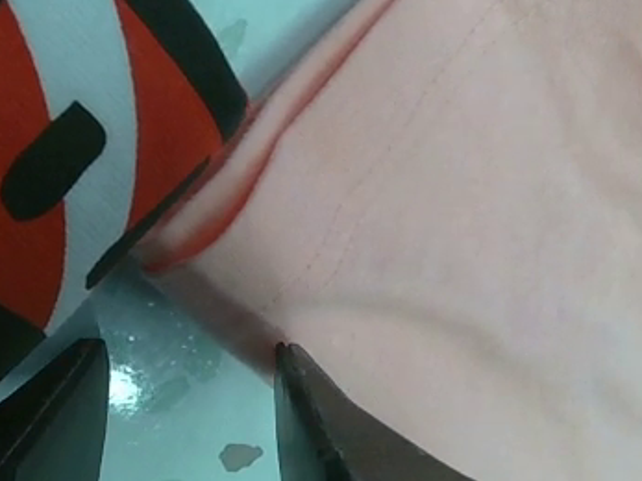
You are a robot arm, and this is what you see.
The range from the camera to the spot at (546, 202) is 18.9 centimeters.
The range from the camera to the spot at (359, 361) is 17.9 centimeters.
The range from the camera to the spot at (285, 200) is 15.3 centimeters.
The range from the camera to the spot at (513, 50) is 16.8 centimeters.
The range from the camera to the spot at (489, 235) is 18.3 centimeters.
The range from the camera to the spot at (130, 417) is 15.8 centimeters.
